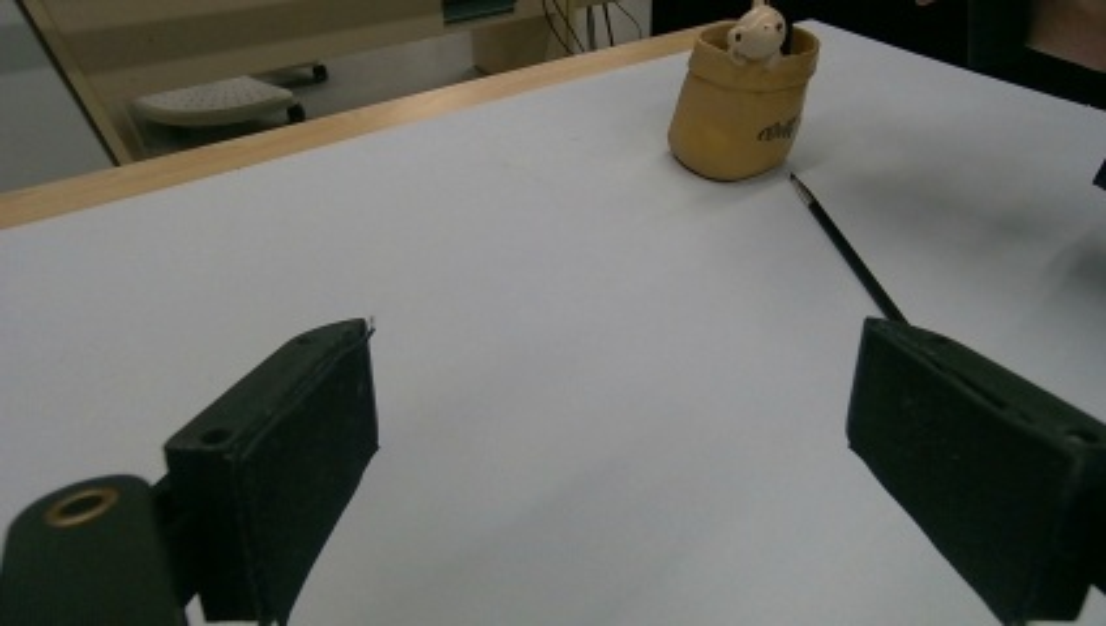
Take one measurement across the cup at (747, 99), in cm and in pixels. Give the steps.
Real span ~ 7.5 cm
Edges: (684, 82), (800, 115)
Apparent span = sqrt((800 - 684)**2 + (115 - 82)**2) = 121 px
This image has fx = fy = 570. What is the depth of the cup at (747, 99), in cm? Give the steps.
Distance from the camera = focal length * real span / apparent span = 570 * 7.5 / 121 = 35.3 cm
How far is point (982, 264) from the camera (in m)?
0.307
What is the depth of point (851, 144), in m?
0.409
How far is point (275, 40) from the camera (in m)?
1.295
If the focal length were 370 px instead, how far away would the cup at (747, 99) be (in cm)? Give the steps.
Distance from the camera = focal length * real span / apparent span = 370 * 7.5 / 121 = 22.9 cm
